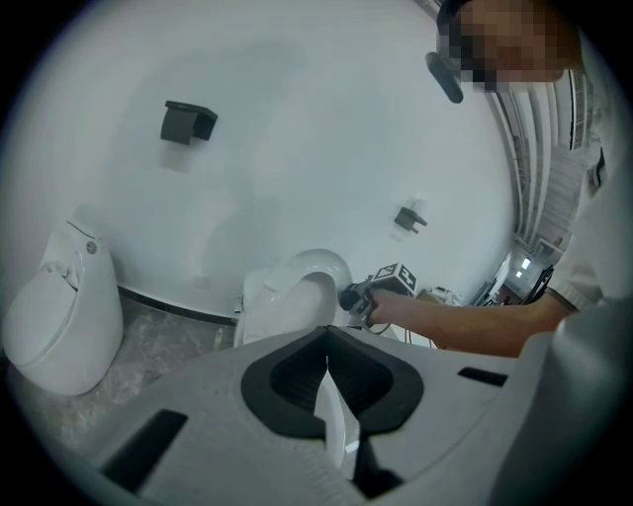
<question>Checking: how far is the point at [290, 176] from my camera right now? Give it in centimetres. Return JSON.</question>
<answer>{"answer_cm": 55.9}</answer>
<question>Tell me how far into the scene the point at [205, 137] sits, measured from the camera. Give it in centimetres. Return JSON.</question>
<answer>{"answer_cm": 38.4}</answer>
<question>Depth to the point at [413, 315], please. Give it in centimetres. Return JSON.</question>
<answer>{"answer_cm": 23.2}</answer>
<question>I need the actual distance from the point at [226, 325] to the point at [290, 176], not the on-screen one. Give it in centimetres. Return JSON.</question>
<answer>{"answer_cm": 97.6}</answer>
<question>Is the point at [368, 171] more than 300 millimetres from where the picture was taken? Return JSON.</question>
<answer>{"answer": true}</answer>
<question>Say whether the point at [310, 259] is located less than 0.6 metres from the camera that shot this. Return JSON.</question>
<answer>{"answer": true}</answer>
